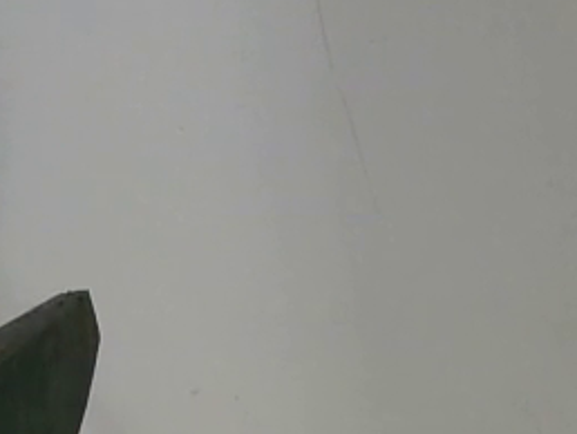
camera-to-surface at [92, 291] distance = 35 cm
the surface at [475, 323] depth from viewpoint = 39 cm
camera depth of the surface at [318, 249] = 38 cm
